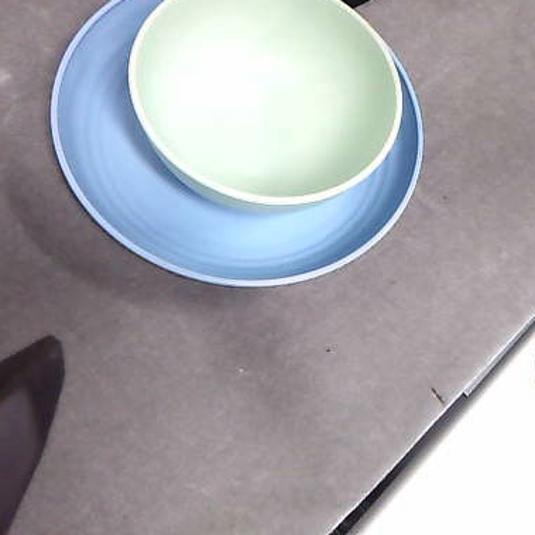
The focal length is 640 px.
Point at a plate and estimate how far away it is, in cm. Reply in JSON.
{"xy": [202, 239], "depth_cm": 33.3}
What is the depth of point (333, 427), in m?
0.309
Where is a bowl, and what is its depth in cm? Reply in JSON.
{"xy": [266, 91], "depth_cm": 38.0}
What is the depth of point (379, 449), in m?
0.309
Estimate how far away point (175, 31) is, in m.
0.350
